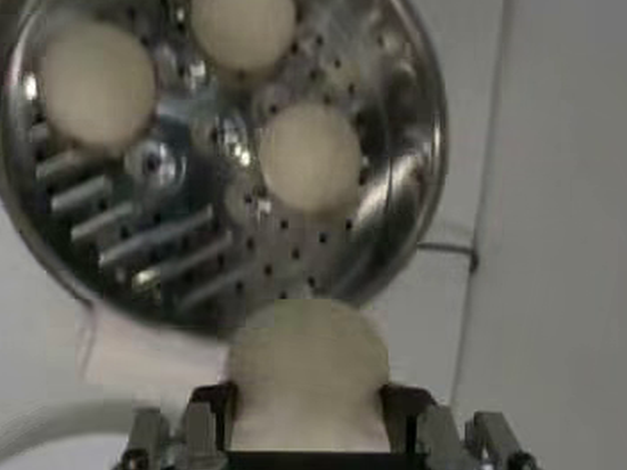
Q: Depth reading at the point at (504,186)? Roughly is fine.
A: 663 millimeters.
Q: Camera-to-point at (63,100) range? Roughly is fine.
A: 354 millimeters.
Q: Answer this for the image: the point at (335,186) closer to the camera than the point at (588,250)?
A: Yep.
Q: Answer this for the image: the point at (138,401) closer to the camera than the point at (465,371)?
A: Yep.
